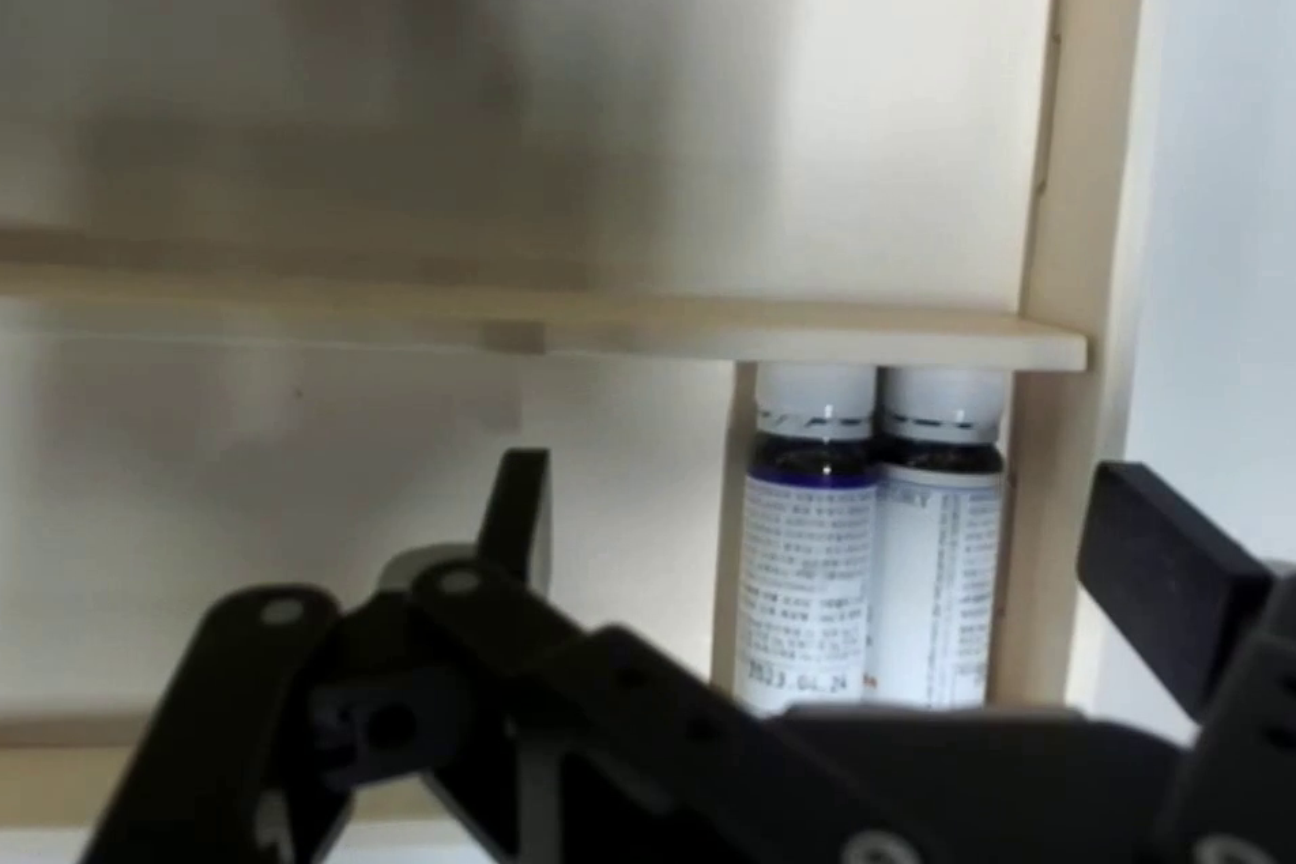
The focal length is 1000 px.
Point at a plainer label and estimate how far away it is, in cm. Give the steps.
Position in the image: (938, 585)
Edges: (880, 584), (993, 592)
Span in the image = √((993 − 880)² + (592 − 584)²) = 113 px
Physical span ≈ 2.1 cm
Distance = focal length × physical span ÷ span in the image = 1000 × 2.1 ÷ 113 = 18.6 cm
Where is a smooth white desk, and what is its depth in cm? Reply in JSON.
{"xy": [1284, 226], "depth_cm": 20.5}
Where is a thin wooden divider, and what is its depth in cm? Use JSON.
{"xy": [372, 319], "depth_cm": 16.2}
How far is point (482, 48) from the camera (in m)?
0.179
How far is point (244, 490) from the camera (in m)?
0.182
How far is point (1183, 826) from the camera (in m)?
0.073
